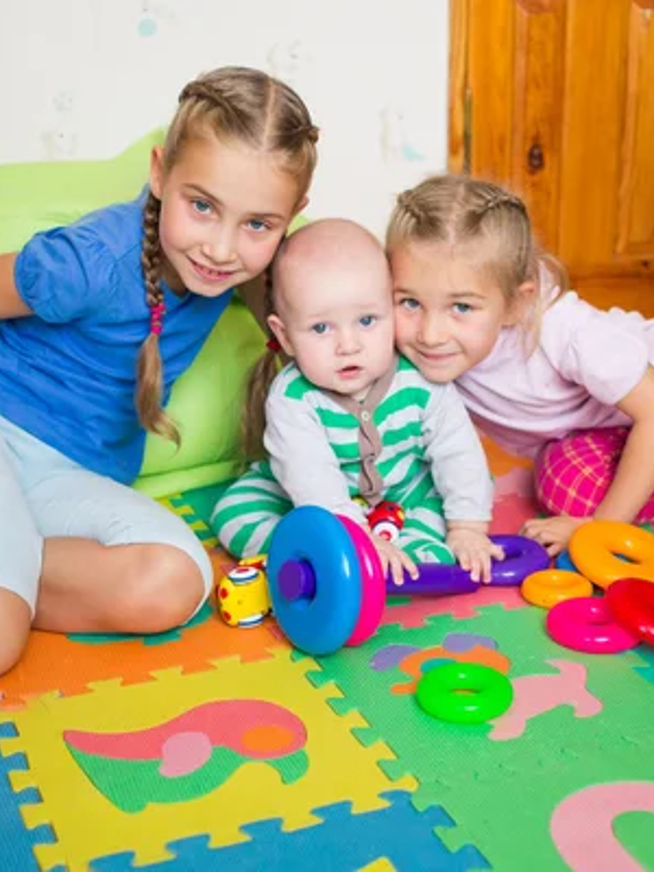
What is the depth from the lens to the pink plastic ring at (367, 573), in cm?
151.0
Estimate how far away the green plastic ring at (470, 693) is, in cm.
142.5
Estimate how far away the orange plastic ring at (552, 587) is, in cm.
169.1
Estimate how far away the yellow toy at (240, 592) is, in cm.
163.4
